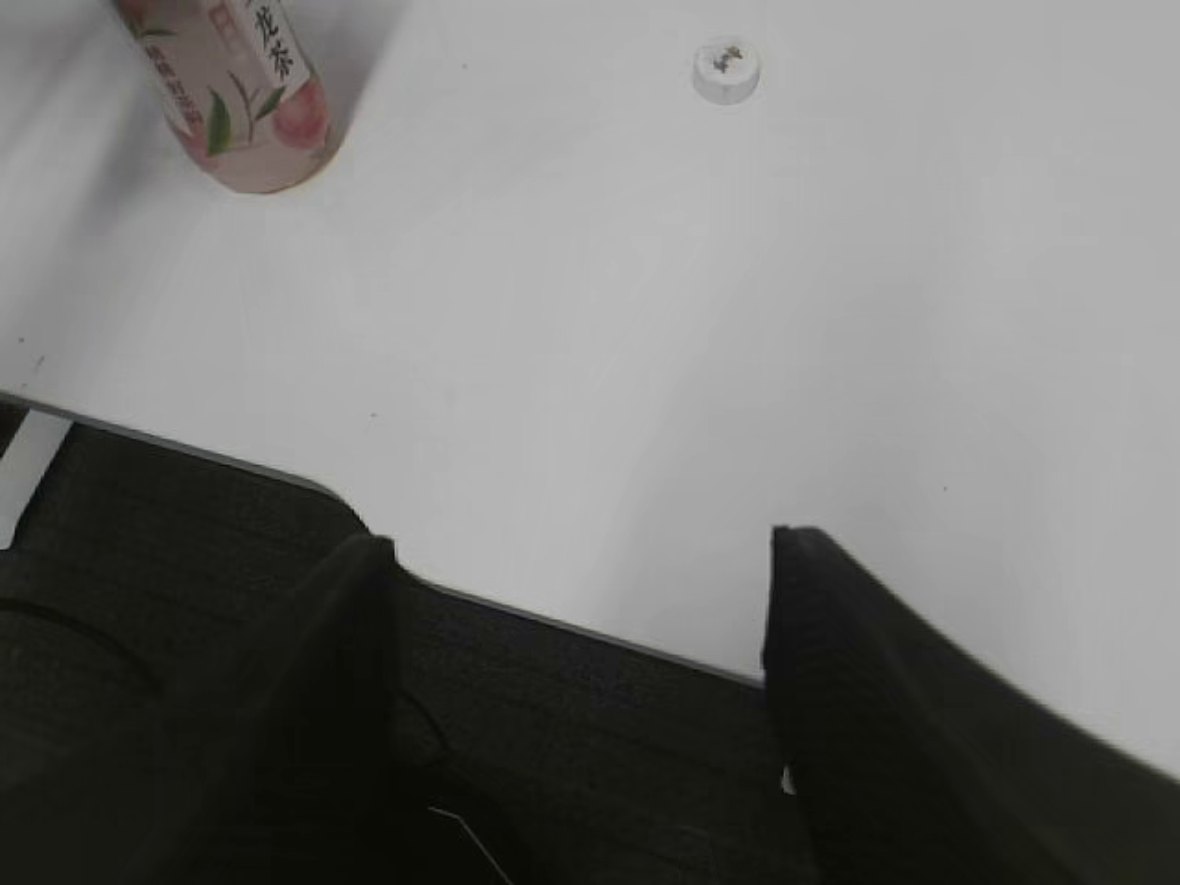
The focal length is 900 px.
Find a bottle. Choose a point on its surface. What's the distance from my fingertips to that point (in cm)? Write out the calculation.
Where the fingertips would meet: at (585, 598), depth: about 12.1 cm
Bottle: at (240, 87), depth: about 34.0 cm
Forward = object depth - fingertip depth = 34.0 - 12.1 = 21.9 cm
Right of the fingertips: about -13.1 cm
Down from the fingertips: about -14.5 cm
Distance = sqrt(forward^2 + right^2 + down^2) = sqrt(21.9^2 + (-13.1)^2 + (-14.5)^2) = 29.4 cm
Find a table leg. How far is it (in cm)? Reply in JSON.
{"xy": [26, 460], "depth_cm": 120.8}
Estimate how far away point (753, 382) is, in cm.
35.6
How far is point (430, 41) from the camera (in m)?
0.429
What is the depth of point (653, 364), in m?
0.361
